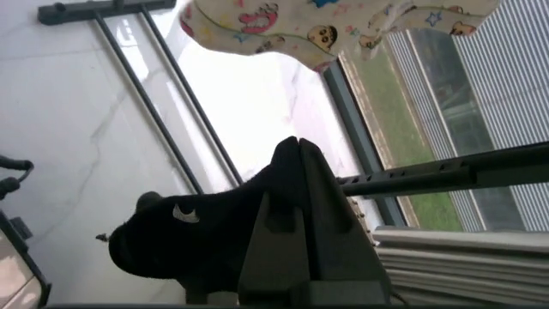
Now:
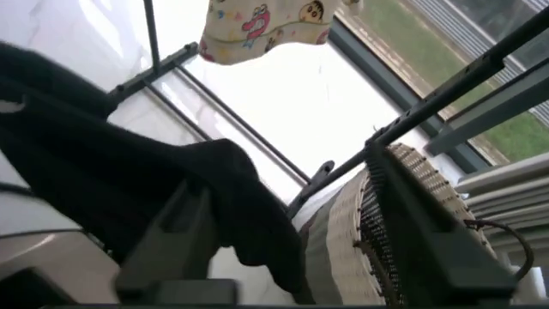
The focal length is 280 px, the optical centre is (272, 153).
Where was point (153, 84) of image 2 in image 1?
[105, 20]
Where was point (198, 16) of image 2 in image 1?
out of view
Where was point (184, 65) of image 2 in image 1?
[151, 14]
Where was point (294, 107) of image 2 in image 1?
[256, 108]
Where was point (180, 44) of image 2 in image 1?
out of view
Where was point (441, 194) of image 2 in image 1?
hidden
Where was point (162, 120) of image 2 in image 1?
[103, 67]
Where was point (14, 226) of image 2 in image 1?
out of view
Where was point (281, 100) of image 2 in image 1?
[246, 96]
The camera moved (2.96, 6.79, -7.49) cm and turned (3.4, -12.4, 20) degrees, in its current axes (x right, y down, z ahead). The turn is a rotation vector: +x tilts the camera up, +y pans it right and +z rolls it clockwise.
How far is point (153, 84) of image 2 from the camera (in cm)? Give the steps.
In image 1: (105, 20)
Lens distortion: small
Without the rotation = (105, 20) rotated by (-3.4, 12.4, -20) degrees = (153, 99)
Parallax in y = 99 - 84 = 15 px
Pixels from centre = 99 - 153 = -54 px
Depth = (focal length × move down - pixels from centre × move ahead) / parallax = (280 × 6.79 - (-54) × (-7.49)) / 15 = (1901.2 - 404.46) / 15 = 1496.74 / 15 = 99.8 cm
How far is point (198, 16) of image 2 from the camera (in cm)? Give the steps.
In image 1: out of view, so can't triangulate
Depth ≈ 115.6 cm
